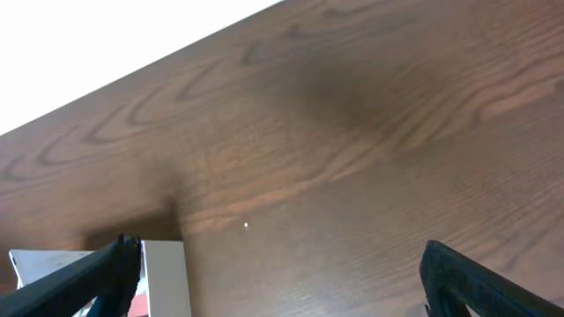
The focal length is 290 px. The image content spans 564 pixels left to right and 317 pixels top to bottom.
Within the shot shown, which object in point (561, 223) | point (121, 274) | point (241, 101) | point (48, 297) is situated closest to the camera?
point (48, 297)

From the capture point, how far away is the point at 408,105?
1.370ft

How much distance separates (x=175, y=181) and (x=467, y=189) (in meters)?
0.425

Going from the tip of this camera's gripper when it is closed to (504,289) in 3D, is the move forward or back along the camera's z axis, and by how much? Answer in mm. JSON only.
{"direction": "back", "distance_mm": 33}

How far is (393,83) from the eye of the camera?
43.3cm

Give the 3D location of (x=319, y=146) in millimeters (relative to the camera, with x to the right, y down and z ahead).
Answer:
(60, -16, 430)

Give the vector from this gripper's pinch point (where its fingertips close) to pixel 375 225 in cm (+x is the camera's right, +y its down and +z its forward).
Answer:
(12.9, 5.7, 28.5)

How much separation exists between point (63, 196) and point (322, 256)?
47.0cm

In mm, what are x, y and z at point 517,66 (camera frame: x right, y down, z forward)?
(334, -128, 397)

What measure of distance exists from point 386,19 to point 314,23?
12.0 centimetres

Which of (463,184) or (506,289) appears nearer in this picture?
(506,289)

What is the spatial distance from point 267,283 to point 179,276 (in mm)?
125

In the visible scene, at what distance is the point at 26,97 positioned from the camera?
54.2cm

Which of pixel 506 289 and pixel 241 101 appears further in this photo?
pixel 241 101

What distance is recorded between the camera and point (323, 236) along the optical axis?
39.1 centimetres

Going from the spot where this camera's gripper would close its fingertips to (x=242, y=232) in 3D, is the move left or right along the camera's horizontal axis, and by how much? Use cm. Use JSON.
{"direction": "left", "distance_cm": 5.3}

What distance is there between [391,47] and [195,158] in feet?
1.191

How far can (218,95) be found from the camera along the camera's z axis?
19.66 inches

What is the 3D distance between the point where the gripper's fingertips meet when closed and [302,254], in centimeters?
31.4

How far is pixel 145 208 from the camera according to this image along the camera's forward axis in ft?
1.531

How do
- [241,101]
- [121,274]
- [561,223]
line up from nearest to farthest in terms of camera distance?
[121,274] → [561,223] → [241,101]

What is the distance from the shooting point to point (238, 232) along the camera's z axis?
0.420 meters

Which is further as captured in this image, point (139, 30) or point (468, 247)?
point (139, 30)

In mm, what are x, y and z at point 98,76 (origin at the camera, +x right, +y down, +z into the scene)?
(-351, -158, 550)

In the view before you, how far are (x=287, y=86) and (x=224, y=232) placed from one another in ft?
0.826

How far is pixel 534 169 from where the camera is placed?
1.166 ft

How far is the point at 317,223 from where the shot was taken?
39.8 centimetres
